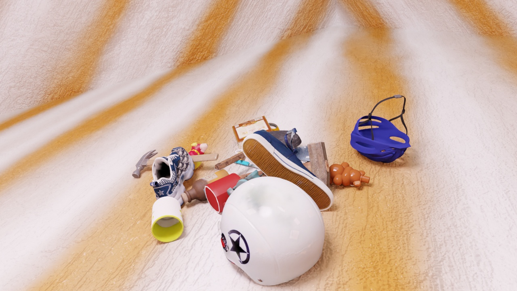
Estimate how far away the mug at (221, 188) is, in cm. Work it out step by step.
Endpoints: (235, 173), (215, 210)
Physical size ≈ 12.2 cm
Size in pixels = √((235 - 215)² + (210 - 173)²) = 42 px
Focal length ≈ 370 px
Distance from the camera = focal length × physical size / size in pixels = 370 × 12.2 / 42 = 107.5 cm
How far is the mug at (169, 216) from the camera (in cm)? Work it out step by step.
Endpoints: (166, 196), (166, 242)
Physical size ≈ 12.7 cm
Size in pixels = 242 - 196 = 46 px
Distance from the camera = focal length × physical size / size in pixels = 370 × 12.7 / 46 = 102.2 cm
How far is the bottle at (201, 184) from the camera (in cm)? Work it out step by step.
Endpoints: (186, 203), (222, 169)
Physical size ≈ 15.3 cm
Size in pixels = √((222 - 186)² + (203 - 169)²) = 50 px
Distance from the camera = focal length × physical size / size in pixels = 370 × 15.3 / 50 = 113.2 cm
